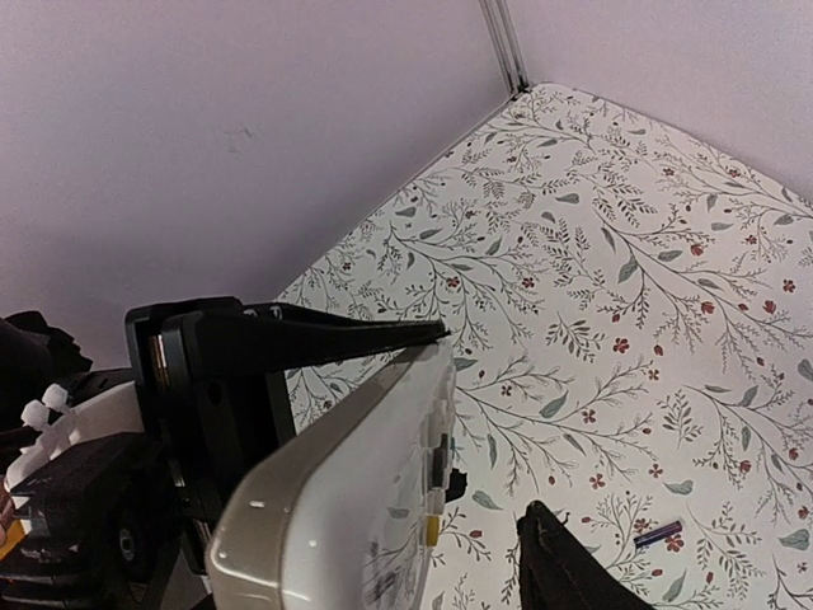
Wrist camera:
Q1. How far forward of the tool tip is the floral cloth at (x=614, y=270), along the tool axis? Report lengths in inches. Answer in JSON.
A1. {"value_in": 13.7}

Q2. For alignment with the floral cloth, what lateral step should the arm take? Report lengths in inches. Answer in JSON. Count right as positive.
A2. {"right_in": 8.9}

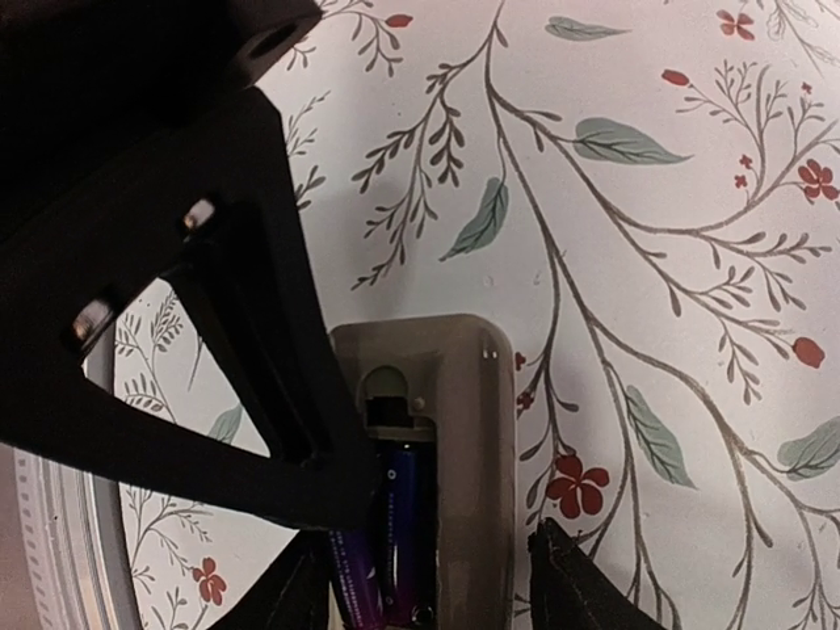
Q3. For alignment with the purple battery at (x=357, y=587), what lateral step should the arm take? Report lengths in inches. Answer in JSON. Positive means right.
A3. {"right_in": -0.6}

